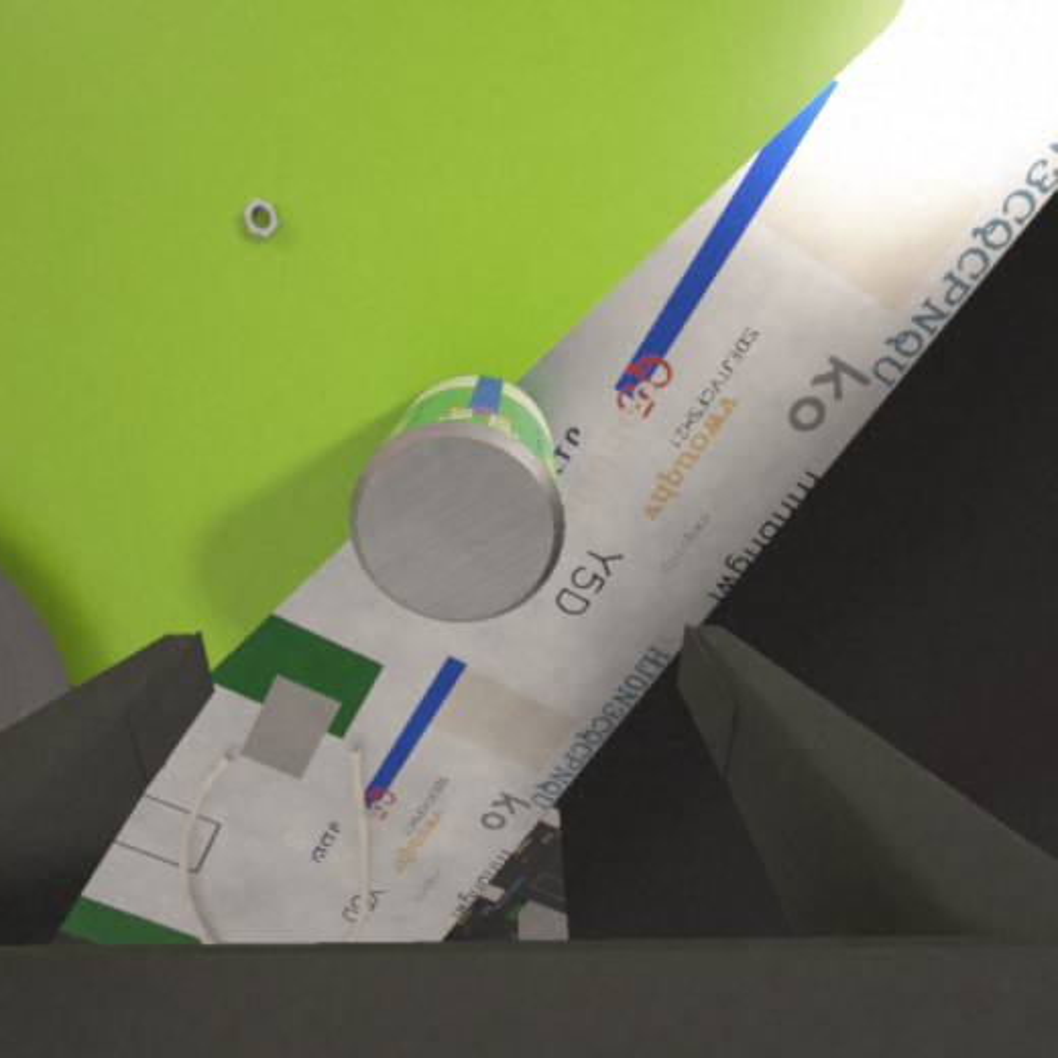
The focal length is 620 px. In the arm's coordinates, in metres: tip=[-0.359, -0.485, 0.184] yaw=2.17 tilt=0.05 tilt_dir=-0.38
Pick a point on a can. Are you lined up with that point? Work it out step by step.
Can: at (460, 503)
Where the gripper would land: (474, 504)
Offset right in the image ≈ -0.005 m
Offset up in the image ≈ 0.000 m
Image right, in the arm's axes = (cos(yaw), sin(yaw)) = (cos(2.17), sin(2.17)) = (-0.564, 0.826)
Image up, in the arm's axes = (-sin(yaw), cos(yaw)) = (-0.826, -0.564)
Move = offset right × image right + offset up × image up = -0.005 × (-0.564, 0.826) + 0.000 × (-0.826, -0.564) = (0.003, -0.004) m
Target = tip + move = (-0.359, -0.485) + (0.003, -0.004) = (-0.356, -0.489) m
Distance to move = √(0.003² + (-0.004)²) = 0.005 m
Lined up (within 0.02 m)? 0.005 < 0.02, so yes
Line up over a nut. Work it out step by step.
Nut: at (253, 220)
Where the gripper would land: (474, 504)
Offset right in the image ≈ -0.099 m
Offset up in the image ≈ 0.089 m
Image right, in the arm's axes = (cos(yaw), sin(yaw)) = (cos(2.17), sin(2.17)) = (-0.564, 0.826)
Image up, in the arm's axes = (-sin(yaw), cos(yaw)) = (-0.826, -0.564)
Move = offset right × image right + offset up × image up = -0.099 × (-0.564, 0.826) + 0.089 × (-0.826, -0.564) = (-0.018, -0.132) m
Target = tip + move = (-0.359, -0.485) + (-0.018, -0.132) = (-0.377, -0.617) m
Distance to move = √((-0.018)² + (-0.132)²) = 0.133 m
Already lined up (within 0.02 m)? 0.133 ≥ 0.02, so no
